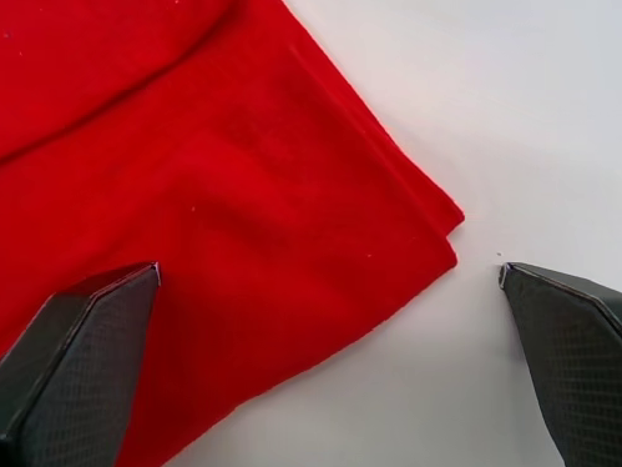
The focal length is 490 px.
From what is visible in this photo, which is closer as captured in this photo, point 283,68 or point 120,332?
point 120,332

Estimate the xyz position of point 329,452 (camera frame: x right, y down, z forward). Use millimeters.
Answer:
(4, 44, 99)

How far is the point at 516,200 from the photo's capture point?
0.341 feet

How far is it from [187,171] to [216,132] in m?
0.011

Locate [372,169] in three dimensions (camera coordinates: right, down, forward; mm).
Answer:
(13, -14, 103)

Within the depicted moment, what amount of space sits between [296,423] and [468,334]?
4.0cm

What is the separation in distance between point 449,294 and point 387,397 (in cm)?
2.5

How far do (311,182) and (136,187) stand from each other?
0.039m

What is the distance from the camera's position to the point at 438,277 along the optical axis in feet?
0.336

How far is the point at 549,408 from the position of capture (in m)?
0.086

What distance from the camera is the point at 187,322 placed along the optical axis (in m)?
0.097

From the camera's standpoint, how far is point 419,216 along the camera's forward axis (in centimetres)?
10.2

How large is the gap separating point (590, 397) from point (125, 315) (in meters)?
0.074

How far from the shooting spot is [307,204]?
0.336 ft

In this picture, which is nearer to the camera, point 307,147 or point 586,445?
point 586,445

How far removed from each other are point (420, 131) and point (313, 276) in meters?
0.040

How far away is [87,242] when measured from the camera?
4.18 inches

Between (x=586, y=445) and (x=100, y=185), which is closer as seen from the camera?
(x=586, y=445)

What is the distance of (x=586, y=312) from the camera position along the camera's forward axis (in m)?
0.073

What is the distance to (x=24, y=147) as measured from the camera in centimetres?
11.1

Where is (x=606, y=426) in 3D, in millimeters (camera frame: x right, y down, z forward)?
(42, 28, 70)
